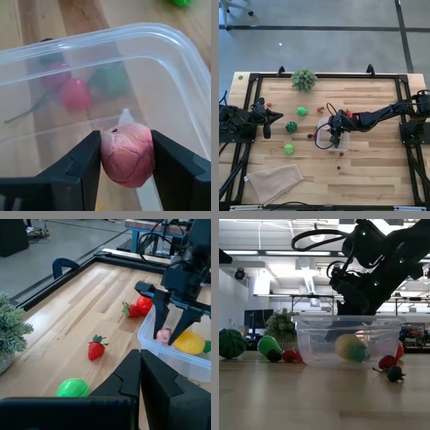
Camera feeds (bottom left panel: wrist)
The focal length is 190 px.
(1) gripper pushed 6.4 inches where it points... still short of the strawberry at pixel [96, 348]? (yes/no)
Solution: Yes.
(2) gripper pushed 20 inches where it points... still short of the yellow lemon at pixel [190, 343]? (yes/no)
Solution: No.
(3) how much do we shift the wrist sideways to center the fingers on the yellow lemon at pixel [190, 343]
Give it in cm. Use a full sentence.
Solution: The lateral move that lines the hand up with the yellow lemon at pixel [190, 343] is 11.1 centimetres to the right.
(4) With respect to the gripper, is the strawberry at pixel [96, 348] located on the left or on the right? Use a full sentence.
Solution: In the photo, the strawberry at pixel [96, 348] is found to the left of the gripper.
